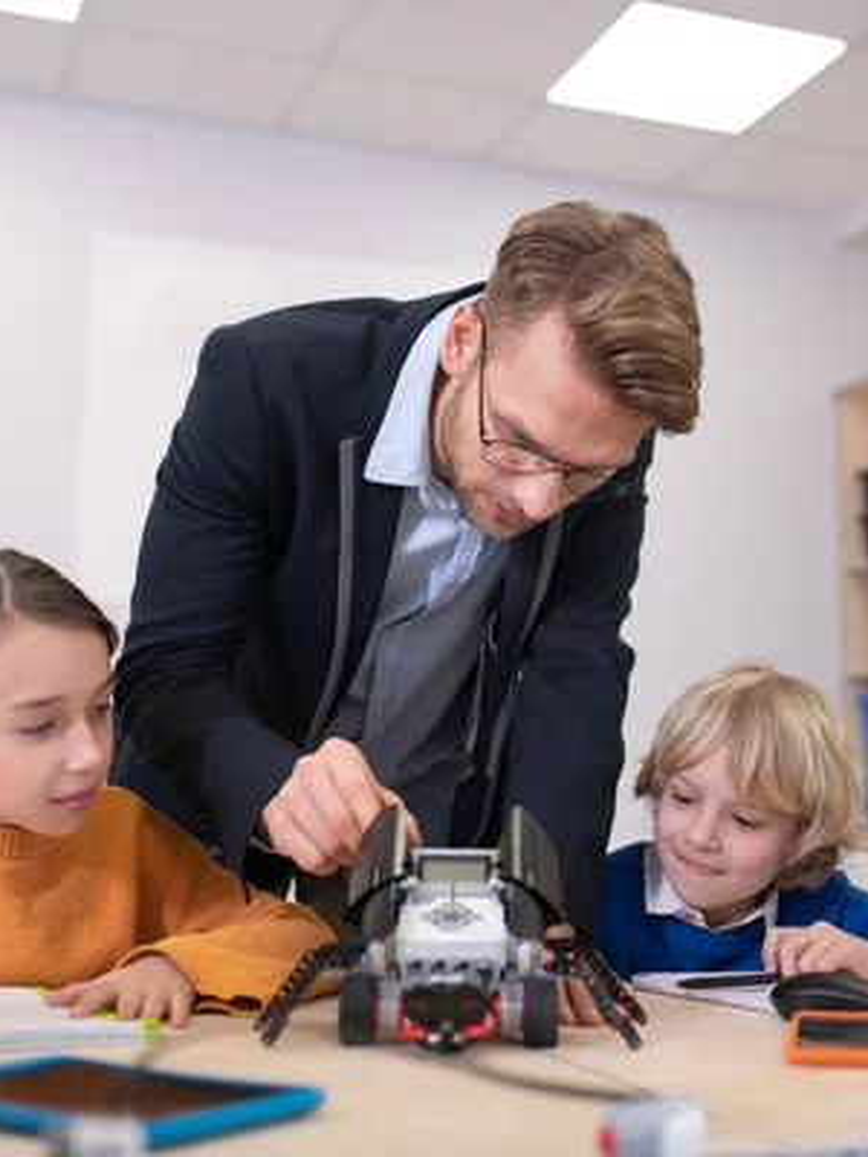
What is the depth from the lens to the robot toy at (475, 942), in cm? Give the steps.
Edges: (256, 1020), (647, 1020)
Physical span across the line of sight ~ 23.6 cm
Apparent span = 647 - 256 = 391 px
Focal length ~ 1570 px
Distance from the camera = focal length * physical span / apparent span = 1570 * 23.6 / 391 = 94.8 cm
